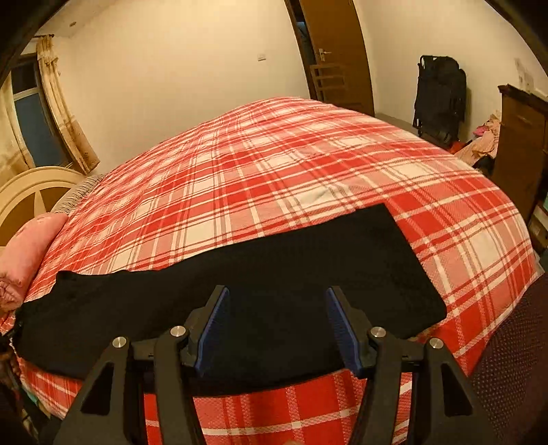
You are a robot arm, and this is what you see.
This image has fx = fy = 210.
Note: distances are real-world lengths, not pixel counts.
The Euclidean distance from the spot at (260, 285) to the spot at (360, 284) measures 4in.
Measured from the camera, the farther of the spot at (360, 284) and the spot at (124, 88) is the spot at (124, 88).
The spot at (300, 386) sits 5in from the camera.
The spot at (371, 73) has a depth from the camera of 74in.
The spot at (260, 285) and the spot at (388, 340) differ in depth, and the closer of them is the spot at (388, 340).
